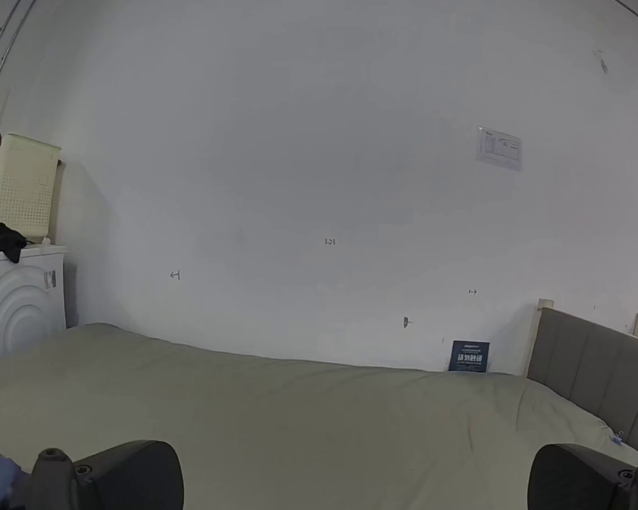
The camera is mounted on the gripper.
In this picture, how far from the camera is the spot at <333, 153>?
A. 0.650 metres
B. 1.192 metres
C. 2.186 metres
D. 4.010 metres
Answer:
B
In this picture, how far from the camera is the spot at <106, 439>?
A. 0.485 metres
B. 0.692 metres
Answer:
A
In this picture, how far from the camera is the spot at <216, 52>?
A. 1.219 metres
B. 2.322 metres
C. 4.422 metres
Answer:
A
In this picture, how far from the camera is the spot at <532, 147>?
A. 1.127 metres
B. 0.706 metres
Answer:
A
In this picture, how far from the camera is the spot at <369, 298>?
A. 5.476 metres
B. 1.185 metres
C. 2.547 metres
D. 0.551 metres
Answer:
B
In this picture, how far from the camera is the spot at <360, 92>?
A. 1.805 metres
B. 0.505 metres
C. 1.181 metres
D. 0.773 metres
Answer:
C
